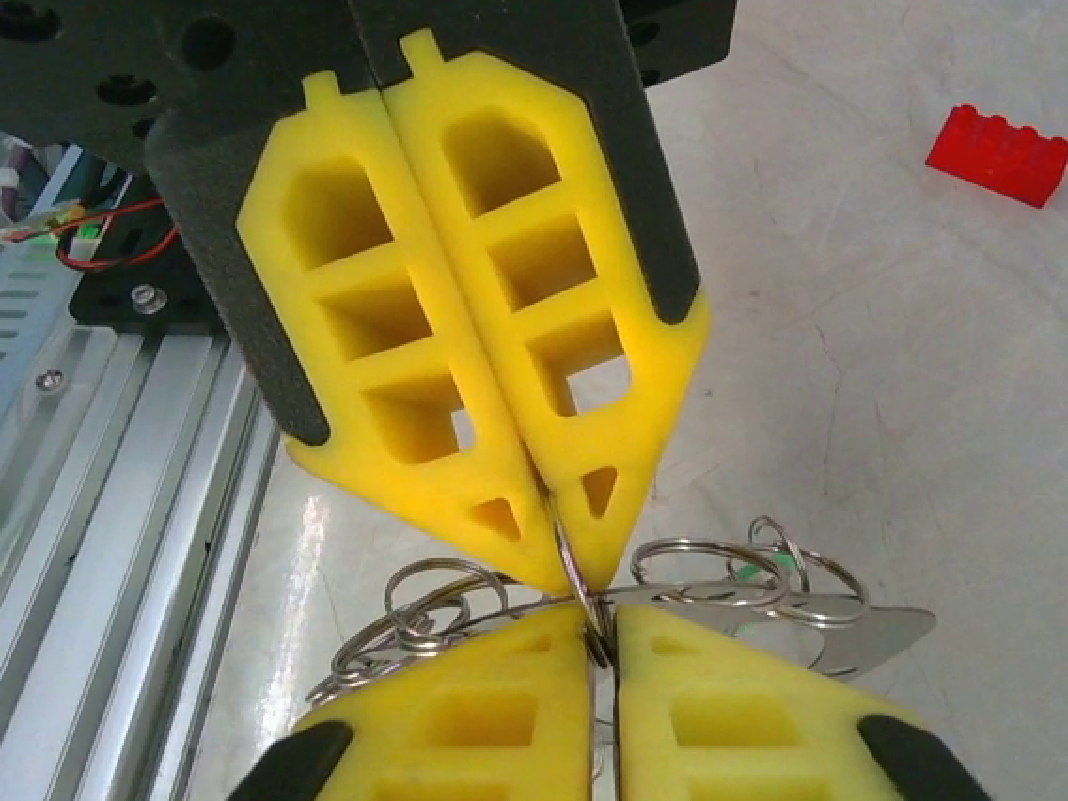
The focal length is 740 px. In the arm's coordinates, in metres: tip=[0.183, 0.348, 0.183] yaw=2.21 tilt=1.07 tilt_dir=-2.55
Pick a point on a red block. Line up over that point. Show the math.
Red block: at (1018, 164)
Going straight down, the gripper lands at: (558, 782)
Gap right in the picture ≈ 0.229 m
Gap up in the picture ≈ 0.273 m
Picture right, in the arm's axes = (cos(yaw), sin(yaw)) = (cos(2.21), sin(2.21)) = (-0.597, 0.803)
Picture up, in the arm's axes = (-sin(yaw), cos(yaw)) = (-0.803, -0.597)
Move = gap right · picture right + gap up · picture up = 0.229 · (-0.597, 0.803) + 0.273 · (-0.803, -0.597) = (-0.356, 0.021) m
Target = tip + move = (0.183, 0.348) + (-0.356, 0.021) = (-0.173, 0.369) m
Length of the move = √((-0.356)² + 0.021²) = 0.357 m
Already lined up (within 0.02 m)? 0.357 ≥ 0.02, so no
